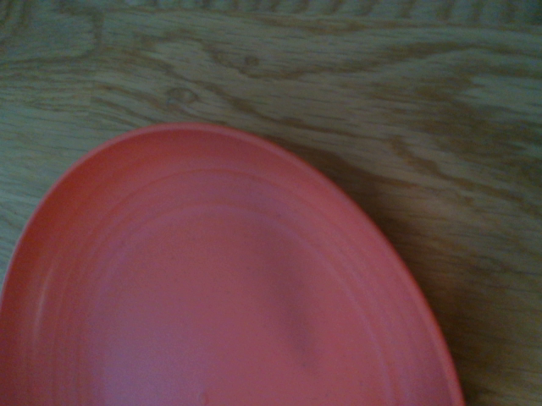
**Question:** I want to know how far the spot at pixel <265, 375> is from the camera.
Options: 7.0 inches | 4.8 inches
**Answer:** 7.0 inches

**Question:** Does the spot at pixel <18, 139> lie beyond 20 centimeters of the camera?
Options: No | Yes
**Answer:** Yes

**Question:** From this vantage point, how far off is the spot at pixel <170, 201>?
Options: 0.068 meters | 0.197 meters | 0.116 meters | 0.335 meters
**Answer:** 0.197 meters

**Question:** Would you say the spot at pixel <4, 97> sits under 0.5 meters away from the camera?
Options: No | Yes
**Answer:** Yes

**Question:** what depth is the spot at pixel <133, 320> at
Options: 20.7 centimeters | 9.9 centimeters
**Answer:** 20.7 centimeters

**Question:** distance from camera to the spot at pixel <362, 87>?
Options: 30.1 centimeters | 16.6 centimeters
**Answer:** 16.6 centimeters

